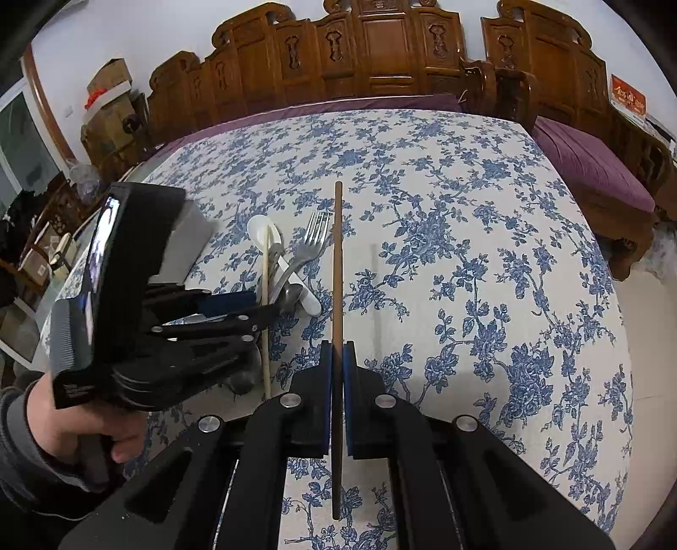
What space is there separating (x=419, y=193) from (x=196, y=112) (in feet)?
5.630

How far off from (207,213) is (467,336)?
40.0 centimetres

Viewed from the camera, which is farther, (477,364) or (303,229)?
(303,229)

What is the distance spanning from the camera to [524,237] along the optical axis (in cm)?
23.2

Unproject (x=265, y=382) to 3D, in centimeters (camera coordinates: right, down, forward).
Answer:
(-5.9, 8.0, 19.8)

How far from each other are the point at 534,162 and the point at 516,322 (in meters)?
0.334

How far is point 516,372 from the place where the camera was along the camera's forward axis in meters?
0.161

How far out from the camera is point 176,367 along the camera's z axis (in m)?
0.100

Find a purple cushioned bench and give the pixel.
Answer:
(593,169)

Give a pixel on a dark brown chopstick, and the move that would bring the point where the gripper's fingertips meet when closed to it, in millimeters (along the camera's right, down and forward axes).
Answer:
(337, 271), offset (-1, -44, 16)

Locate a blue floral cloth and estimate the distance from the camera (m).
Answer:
(466, 237), 0.247 m

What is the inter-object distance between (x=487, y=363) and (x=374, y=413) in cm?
14.3

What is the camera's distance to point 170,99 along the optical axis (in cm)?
119.1

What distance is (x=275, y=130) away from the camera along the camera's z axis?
555mm

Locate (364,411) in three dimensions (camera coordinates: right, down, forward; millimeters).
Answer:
(9, 41, 78)

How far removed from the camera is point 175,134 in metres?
1.379

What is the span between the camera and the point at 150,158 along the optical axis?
128.8 cm

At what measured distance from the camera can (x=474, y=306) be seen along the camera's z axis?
7.94 inches

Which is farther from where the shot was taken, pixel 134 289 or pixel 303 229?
pixel 303 229

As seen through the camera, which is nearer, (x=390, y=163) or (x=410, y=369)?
(x=410, y=369)
